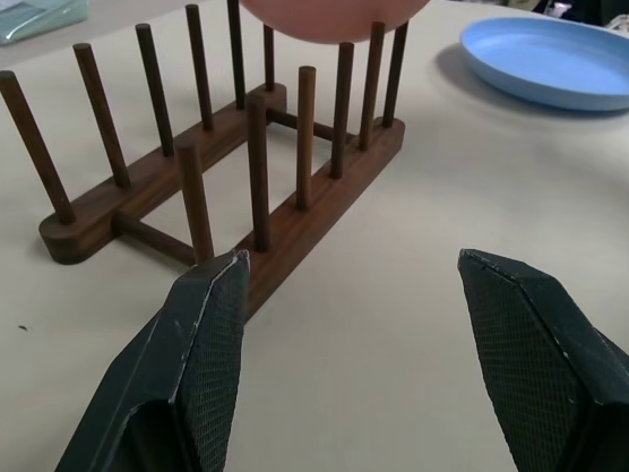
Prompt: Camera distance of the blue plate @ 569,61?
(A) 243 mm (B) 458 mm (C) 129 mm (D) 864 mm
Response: (B) 458 mm

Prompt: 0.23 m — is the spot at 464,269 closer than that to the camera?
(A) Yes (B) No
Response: (A) Yes

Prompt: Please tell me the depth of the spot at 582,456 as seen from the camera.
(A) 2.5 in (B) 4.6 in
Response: (A) 2.5 in

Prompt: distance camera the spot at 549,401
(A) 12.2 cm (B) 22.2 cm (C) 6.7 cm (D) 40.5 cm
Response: (C) 6.7 cm

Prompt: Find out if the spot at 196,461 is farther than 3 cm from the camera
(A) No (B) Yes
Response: (B) Yes

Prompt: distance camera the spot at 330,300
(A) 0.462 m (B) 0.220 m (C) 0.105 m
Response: (B) 0.220 m

